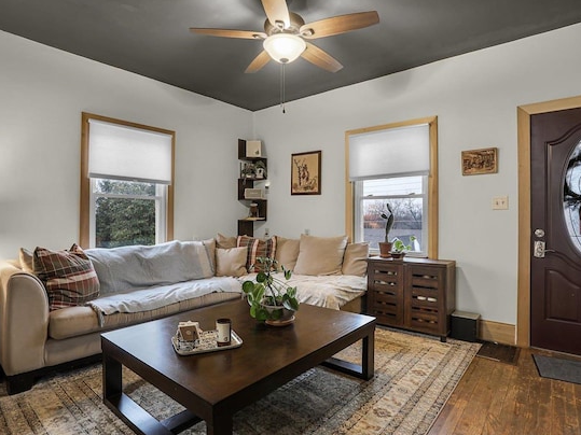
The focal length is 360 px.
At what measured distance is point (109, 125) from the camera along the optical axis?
3.66m

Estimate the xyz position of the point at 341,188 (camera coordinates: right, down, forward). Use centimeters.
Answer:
(61, -35, 442)

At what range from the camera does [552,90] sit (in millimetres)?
3124

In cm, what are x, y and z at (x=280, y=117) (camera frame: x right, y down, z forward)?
(-14, -137, 497)

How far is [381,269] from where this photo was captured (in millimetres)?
3678

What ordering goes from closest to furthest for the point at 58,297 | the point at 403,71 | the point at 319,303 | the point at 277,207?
the point at 58,297 < the point at 319,303 < the point at 403,71 < the point at 277,207

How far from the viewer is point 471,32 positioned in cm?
311

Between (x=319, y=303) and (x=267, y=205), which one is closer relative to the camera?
(x=319, y=303)

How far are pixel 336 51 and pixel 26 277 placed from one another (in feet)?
10.2

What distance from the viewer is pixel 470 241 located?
352cm

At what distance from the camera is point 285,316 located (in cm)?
228

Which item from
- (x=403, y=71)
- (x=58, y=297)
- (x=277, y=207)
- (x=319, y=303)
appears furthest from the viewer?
(x=277, y=207)

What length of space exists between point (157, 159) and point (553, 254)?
398cm

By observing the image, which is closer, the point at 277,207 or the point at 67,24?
the point at 67,24

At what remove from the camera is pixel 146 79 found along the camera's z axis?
3972mm

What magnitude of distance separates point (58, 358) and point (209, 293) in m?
1.28

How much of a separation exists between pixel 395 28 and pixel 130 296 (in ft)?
10.2

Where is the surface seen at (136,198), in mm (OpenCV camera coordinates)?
(-1700, -208, 3950)

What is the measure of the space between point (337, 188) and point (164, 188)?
207 cm

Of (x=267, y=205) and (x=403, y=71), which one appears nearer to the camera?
(x=403, y=71)

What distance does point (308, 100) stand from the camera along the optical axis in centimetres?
470

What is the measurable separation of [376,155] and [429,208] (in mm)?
836

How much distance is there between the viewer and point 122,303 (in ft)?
9.08
